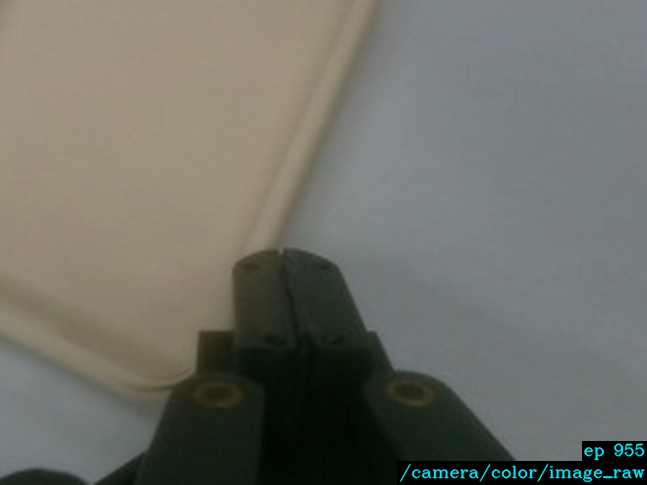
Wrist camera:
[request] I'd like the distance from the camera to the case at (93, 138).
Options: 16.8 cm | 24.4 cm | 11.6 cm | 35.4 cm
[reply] 11.6 cm
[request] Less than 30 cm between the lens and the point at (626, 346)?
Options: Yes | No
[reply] Yes
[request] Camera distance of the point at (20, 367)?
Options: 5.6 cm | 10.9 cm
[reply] 10.9 cm
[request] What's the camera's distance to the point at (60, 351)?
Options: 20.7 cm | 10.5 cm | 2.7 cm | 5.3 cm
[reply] 10.5 cm
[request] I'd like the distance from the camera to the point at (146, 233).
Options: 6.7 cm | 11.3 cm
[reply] 11.3 cm
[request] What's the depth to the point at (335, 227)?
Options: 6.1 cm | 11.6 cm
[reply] 11.6 cm
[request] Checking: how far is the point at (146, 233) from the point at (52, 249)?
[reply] 2.0 cm
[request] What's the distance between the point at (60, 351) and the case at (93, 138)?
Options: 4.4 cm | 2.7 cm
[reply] 4.4 cm
